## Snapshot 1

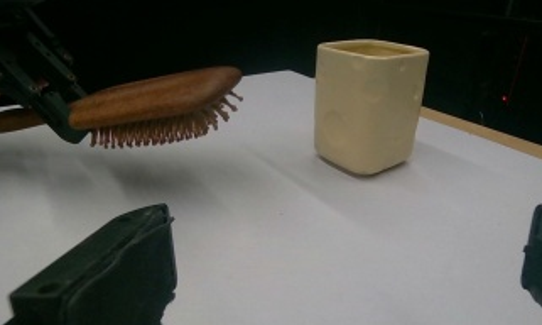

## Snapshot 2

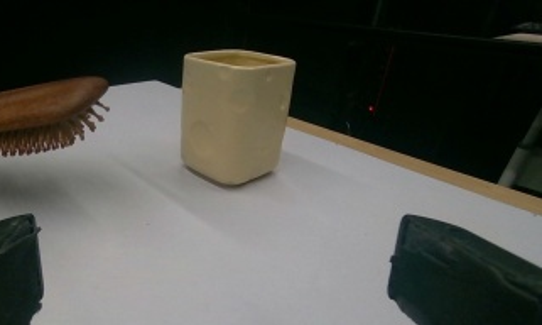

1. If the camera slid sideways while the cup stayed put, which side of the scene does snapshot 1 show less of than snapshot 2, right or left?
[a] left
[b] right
b
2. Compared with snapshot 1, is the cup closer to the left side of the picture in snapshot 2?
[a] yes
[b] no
a
